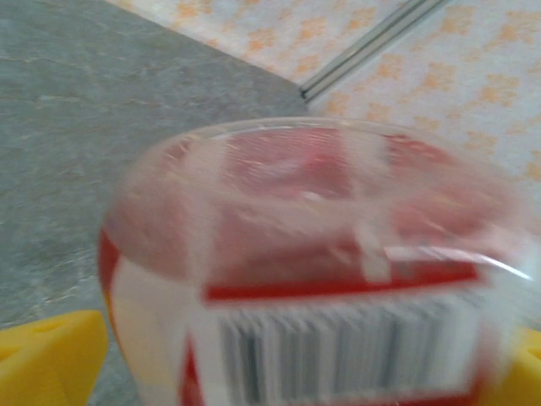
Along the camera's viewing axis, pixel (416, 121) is 607 millimetres out.
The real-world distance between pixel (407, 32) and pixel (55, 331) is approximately 702 millimetres.
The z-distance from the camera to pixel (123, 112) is 326 millimetres.
